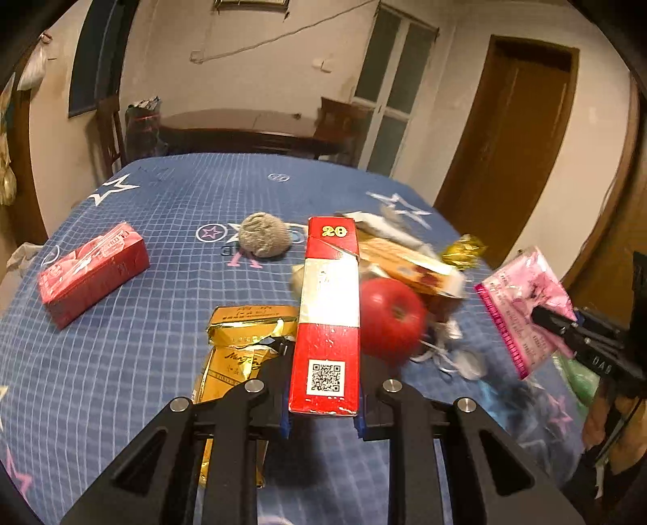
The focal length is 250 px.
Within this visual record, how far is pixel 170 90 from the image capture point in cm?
130.5

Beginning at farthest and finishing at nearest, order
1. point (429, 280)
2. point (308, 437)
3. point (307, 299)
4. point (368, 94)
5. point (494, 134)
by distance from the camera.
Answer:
point (368, 94) → point (494, 134) → point (429, 280) → point (308, 437) → point (307, 299)

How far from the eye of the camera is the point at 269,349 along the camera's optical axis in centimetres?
11.4

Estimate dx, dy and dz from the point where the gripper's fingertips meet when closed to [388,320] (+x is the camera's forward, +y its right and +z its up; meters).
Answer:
(0.035, 0.045, 0.004)

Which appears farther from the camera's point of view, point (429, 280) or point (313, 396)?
point (429, 280)

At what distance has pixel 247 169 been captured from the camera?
1.579 feet

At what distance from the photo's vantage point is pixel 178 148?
0.797 meters

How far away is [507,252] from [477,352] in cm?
147.9

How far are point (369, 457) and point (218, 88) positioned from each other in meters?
2.257

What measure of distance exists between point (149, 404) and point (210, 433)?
0.117 meters

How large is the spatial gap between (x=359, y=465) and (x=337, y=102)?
2086 mm

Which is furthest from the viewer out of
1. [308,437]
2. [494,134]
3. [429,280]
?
[494,134]

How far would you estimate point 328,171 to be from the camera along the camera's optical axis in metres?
0.562

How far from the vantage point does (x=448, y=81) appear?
152.1cm

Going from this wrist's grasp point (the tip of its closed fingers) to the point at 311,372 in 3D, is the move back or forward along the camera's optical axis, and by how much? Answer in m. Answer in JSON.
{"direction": "back", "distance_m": 0.056}

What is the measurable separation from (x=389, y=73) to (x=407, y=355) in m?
2.420

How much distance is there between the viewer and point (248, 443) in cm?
5.3

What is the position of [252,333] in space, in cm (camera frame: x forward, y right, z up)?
(11.9, -3.6, -2.9)

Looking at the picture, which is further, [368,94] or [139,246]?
[368,94]

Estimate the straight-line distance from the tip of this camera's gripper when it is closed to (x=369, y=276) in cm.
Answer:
9.1

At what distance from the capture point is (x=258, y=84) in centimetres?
148.5

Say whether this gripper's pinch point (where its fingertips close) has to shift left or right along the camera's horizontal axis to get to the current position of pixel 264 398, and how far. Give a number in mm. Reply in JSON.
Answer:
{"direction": "left", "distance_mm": 19}

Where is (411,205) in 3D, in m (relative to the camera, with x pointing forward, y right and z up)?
(0.535, 0.205, 0.164)

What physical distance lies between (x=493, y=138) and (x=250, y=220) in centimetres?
211.2

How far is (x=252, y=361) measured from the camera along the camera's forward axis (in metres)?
0.112

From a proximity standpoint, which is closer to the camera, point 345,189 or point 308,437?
point 308,437

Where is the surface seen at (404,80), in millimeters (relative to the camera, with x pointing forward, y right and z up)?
(1661, 746, 1801)
